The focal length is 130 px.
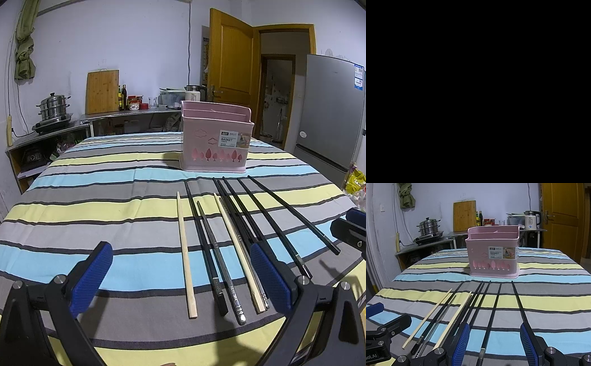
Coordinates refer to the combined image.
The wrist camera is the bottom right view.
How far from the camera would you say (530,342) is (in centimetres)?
7.7

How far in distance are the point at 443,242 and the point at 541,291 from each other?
1.27 metres

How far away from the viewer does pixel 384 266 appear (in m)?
1.13

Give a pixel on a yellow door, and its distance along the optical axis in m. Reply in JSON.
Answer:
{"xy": [560, 203], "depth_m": 1.336}

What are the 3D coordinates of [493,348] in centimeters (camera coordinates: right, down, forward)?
(2.0, 10.5, 16.5)

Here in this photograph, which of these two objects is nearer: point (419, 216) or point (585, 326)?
point (585, 326)

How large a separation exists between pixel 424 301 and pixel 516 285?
22.8 centimetres

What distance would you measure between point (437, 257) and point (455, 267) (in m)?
0.19

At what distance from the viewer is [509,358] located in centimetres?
14.5

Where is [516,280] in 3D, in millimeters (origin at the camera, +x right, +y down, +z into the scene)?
(99, 15, 334)

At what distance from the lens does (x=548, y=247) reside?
5.198 feet

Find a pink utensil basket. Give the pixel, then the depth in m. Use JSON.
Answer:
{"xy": [493, 252], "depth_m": 0.341}

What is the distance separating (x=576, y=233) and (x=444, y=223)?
1.96 metres

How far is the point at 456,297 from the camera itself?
11.69 inches

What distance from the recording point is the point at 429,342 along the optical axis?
186mm

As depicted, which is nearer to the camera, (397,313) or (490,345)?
(490,345)

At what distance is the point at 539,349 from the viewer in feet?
0.22

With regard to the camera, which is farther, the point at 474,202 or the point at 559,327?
the point at 474,202

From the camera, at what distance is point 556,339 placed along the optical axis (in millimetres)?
154
